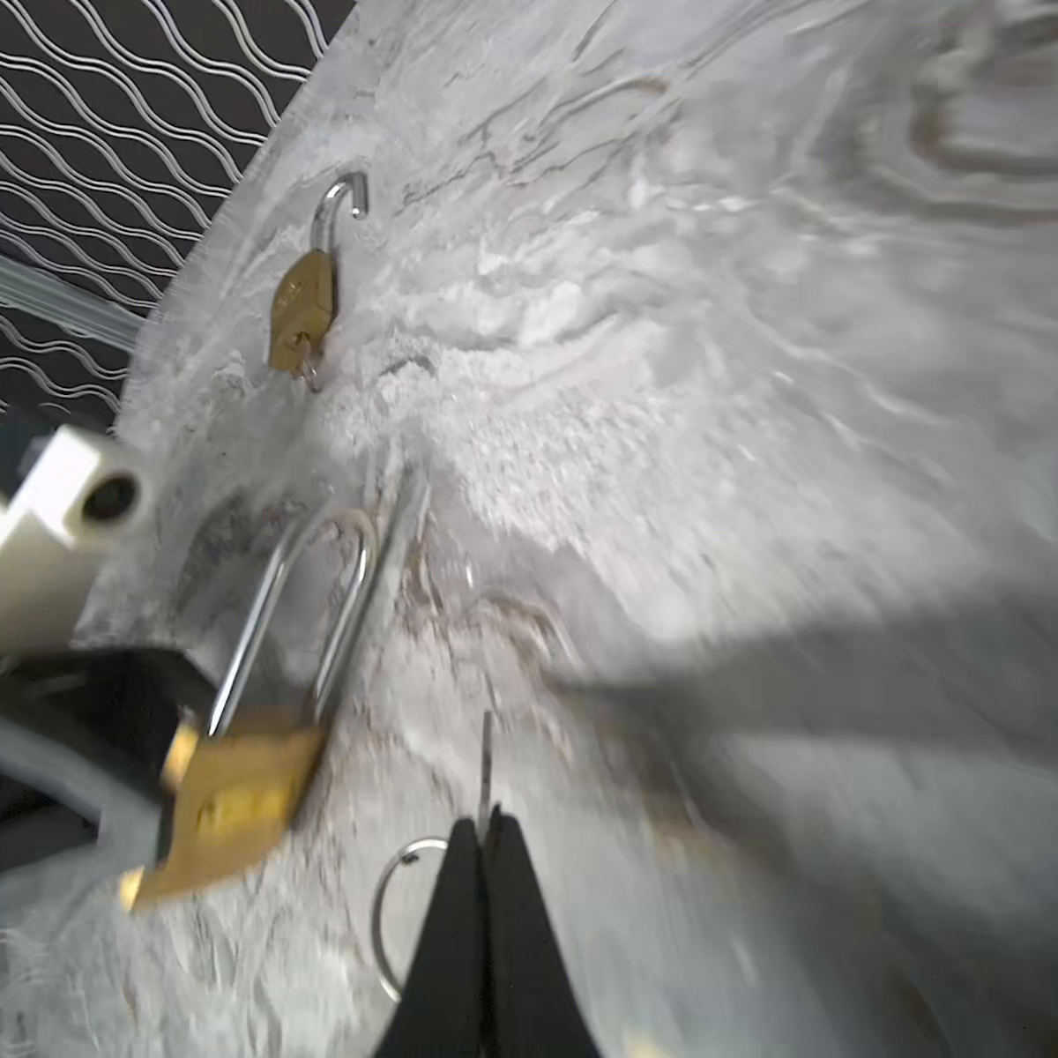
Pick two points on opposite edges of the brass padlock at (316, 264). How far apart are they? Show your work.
True size ~ 10.4 cm
Opposite edges: (286, 371), (342, 175)
Size in pixels = sqrt((342 - 286)**2 + (371 - 175)**2) = 204 px
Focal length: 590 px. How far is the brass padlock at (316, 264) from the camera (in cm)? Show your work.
Depth = focal length * true size / size in pixels = 590 * 10.4 / 204 = 30.1 cm
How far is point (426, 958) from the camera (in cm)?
6.6
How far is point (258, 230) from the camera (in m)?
0.43
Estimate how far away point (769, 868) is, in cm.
9.8
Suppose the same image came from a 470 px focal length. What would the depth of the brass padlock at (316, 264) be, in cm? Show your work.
Depth = focal length * true size / size in pixels = 470 * 10.4 / 204 = 24.0 cm
